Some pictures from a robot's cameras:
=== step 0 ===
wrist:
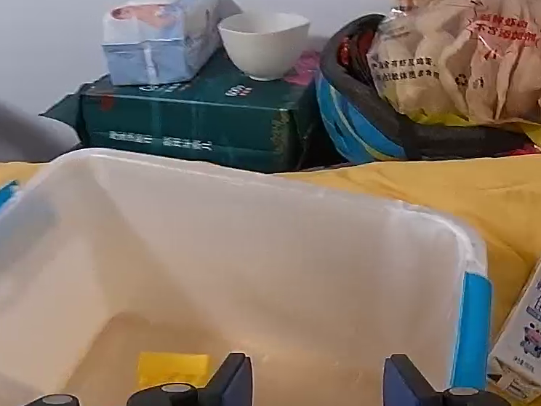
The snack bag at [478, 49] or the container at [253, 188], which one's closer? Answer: The container.
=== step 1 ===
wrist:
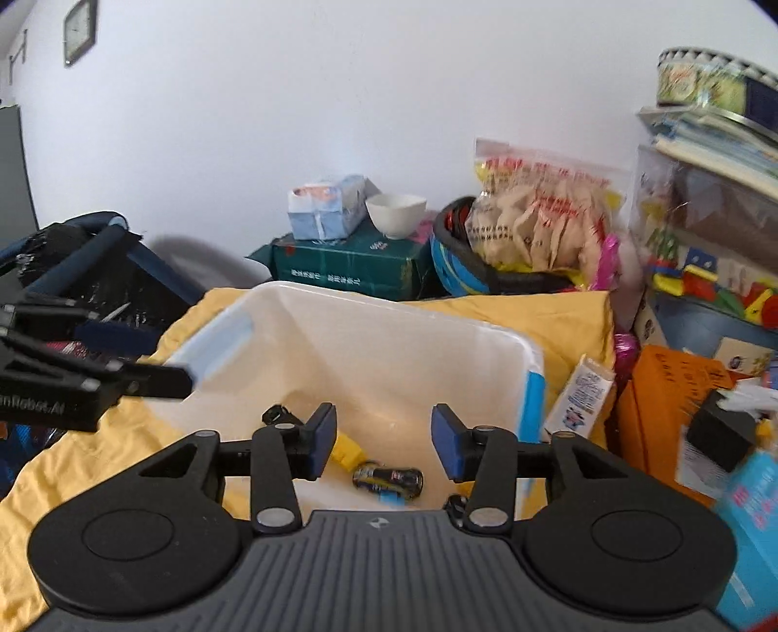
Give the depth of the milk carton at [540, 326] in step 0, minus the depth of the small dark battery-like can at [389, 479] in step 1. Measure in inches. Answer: 2.3 in.
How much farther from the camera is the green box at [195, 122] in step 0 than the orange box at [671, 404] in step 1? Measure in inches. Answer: 11.7 in.
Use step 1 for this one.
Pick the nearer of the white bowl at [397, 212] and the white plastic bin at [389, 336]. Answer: The white plastic bin.
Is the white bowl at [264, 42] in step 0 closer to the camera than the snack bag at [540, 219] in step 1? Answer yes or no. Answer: No.
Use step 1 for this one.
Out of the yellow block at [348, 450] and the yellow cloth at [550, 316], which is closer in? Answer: The yellow block.
